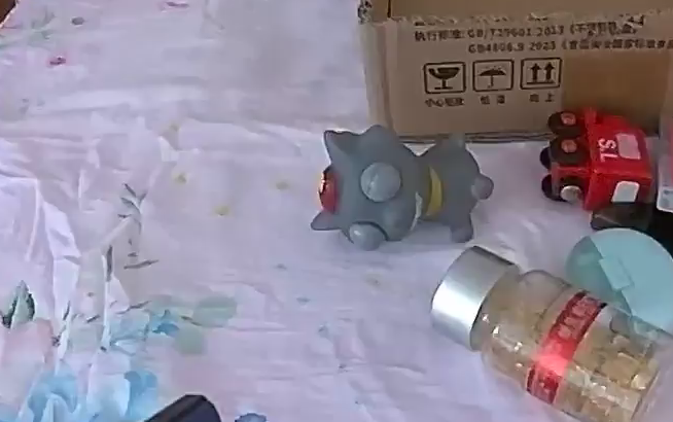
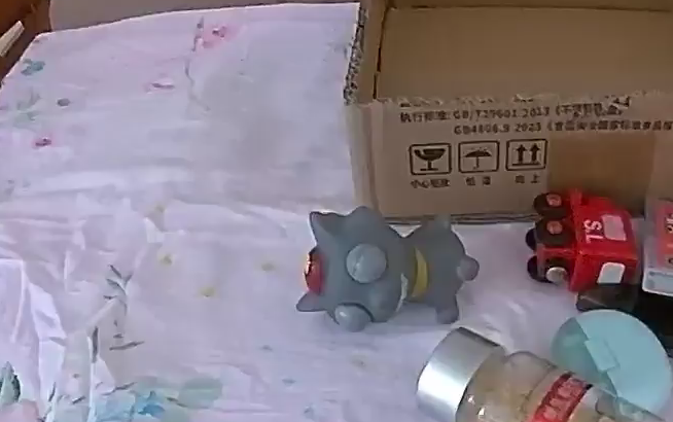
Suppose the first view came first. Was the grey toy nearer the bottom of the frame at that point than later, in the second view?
no
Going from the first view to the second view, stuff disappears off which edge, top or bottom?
bottom
